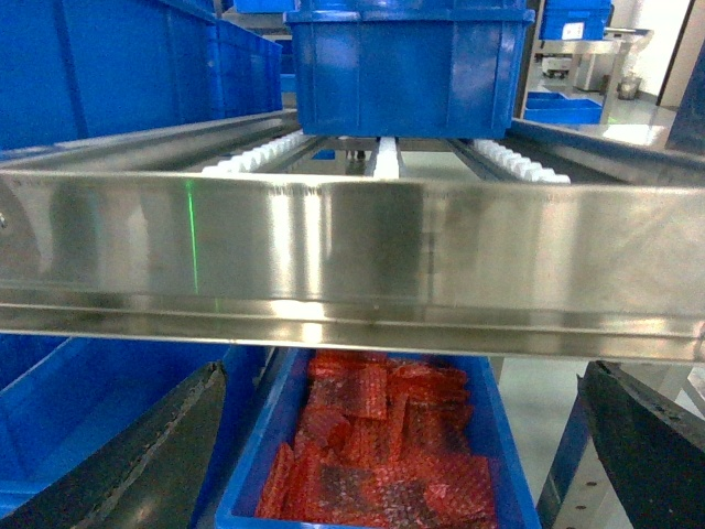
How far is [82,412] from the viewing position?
82.4 cm

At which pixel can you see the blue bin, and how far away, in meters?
[44, 409], 0.723 meters

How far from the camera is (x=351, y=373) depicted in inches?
32.47

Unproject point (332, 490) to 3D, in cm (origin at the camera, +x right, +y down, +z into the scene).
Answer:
(-3.5, 28.2, 57.6)

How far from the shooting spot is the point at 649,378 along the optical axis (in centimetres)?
43.0

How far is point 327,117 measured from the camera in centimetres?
68.0

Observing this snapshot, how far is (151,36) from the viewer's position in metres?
0.509

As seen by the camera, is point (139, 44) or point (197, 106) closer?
point (139, 44)

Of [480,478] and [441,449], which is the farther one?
[441,449]

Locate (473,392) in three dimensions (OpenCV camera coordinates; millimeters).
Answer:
(202, 210, 783)

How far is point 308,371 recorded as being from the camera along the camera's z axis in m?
0.837

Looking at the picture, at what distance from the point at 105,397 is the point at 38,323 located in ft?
2.431

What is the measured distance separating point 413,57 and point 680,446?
0.652 metres

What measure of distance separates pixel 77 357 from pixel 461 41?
0.837 metres

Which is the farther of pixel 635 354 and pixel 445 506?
pixel 445 506

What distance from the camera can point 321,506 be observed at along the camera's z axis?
0.548 m

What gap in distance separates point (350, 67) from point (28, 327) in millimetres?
541

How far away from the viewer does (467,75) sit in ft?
2.073
